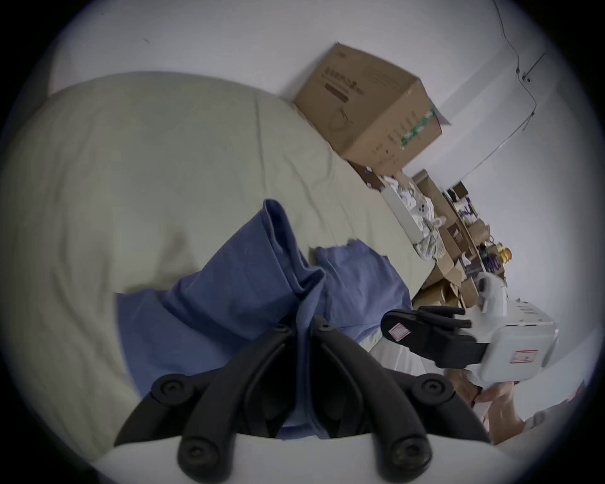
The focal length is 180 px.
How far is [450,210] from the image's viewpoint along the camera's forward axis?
1.26 m

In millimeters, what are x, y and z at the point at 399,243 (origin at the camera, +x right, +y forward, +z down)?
(336, 567, 1)

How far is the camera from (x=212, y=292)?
11.3 centimetres

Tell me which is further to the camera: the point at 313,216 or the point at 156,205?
the point at 313,216

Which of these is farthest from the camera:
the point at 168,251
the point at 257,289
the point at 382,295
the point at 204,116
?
the point at 204,116

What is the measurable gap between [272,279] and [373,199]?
621 millimetres

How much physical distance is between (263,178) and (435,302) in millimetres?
1238

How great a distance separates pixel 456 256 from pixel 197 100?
1.91 m

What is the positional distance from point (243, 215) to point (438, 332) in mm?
290

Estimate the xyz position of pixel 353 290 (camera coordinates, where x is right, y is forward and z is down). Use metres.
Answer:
(0.078, 0.264, 0.073)

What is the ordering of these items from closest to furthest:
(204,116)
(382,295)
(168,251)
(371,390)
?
(371,390)
(168,251)
(382,295)
(204,116)

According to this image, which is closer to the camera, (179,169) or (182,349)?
(182,349)

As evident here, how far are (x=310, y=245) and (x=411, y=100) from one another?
0.73 meters

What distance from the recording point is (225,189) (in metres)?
0.27

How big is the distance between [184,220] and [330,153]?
0.60 m

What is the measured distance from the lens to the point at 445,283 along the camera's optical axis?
975mm

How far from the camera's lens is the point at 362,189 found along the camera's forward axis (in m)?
0.62

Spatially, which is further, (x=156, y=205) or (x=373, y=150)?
(x=373, y=150)

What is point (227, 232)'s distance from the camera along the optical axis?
0.762 feet

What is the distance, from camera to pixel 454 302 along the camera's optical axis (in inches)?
34.90

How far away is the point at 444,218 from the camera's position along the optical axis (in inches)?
44.74

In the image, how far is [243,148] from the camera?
349 mm

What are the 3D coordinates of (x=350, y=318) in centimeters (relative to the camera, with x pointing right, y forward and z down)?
(6.6, 23.1, 10.6)
